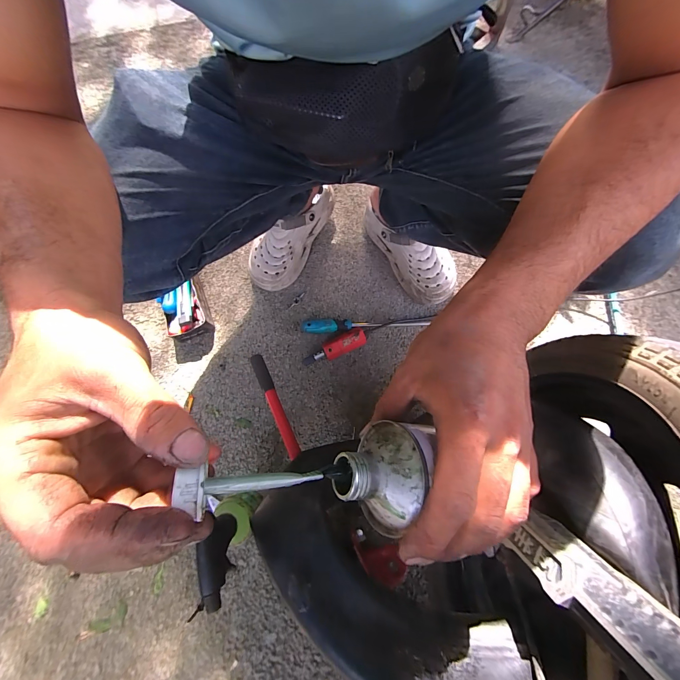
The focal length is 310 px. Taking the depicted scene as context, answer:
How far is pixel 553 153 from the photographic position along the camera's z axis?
0.821 feet

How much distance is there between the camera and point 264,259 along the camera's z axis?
0.673 meters

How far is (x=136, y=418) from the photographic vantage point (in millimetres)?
142

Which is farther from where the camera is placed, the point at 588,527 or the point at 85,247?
the point at 588,527

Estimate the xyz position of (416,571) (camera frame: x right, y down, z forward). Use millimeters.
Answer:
(133, 403, 539)

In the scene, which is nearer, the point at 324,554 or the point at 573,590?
the point at 573,590

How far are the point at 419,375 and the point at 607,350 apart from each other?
0.247 metres

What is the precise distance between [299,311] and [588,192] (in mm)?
546

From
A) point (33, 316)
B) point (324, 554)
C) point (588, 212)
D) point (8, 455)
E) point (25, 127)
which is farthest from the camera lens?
point (324, 554)

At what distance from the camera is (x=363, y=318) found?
2.240 ft

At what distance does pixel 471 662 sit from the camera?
0.273 metres

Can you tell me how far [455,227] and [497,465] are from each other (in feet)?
1.260

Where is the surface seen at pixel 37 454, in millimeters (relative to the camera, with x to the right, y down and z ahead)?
(-126, 48, 129)

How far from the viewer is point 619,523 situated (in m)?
0.243

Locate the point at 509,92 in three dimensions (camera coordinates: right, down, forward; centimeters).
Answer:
(18.4, -26.8, 33.6)

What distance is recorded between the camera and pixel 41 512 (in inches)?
4.73

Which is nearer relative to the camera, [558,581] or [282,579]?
[558,581]

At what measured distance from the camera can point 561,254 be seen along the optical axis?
0.204 metres

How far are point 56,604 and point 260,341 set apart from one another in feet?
1.818

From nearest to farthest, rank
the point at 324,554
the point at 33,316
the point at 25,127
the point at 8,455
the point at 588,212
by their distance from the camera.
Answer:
1. the point at 8,455
2. the point at 33,316
3. the point at 588,212
4. the point at 25,127
5. the point at 324,554

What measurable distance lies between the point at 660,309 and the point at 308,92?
82.6cm

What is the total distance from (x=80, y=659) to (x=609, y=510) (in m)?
0.776

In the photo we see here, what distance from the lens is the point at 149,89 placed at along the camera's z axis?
1.116ft
